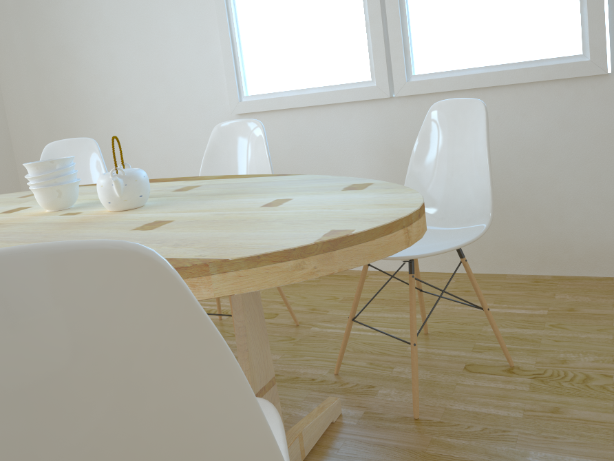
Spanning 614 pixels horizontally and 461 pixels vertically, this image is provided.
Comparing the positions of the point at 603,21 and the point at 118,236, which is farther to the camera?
the point at 603,21

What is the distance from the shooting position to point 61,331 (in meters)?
0.59

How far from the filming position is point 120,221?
1.58 meters

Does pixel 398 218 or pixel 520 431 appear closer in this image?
pixel 398 218

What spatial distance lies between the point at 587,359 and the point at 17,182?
12.5 feet

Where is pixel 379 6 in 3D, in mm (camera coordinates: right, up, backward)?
(345, 1060, -2812)

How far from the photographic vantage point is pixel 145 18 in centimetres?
348

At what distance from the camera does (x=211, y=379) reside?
66 cm

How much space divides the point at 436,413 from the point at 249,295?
2.41 ft

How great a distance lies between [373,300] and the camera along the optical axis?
284cm

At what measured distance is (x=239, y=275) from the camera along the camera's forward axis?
1.10m

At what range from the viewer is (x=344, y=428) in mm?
1859

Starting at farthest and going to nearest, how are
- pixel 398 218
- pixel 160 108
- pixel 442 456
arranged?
pixel 160 108 > pixel 442 456 > pixel 398 218

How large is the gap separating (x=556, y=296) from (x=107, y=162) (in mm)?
2763

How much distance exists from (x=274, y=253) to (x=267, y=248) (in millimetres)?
29

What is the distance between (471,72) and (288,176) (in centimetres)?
124

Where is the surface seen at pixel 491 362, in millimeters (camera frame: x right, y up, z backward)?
(633, -450, -2129)

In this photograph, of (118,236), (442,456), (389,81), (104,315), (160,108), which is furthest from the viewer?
(160,108)

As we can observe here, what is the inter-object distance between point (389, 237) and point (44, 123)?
11.5 feet

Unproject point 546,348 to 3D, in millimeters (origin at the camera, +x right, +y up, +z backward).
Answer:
(840, -411, -2177)

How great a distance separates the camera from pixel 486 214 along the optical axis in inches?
76.8

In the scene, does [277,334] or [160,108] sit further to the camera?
[160,108]

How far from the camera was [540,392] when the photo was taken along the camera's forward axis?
191cm
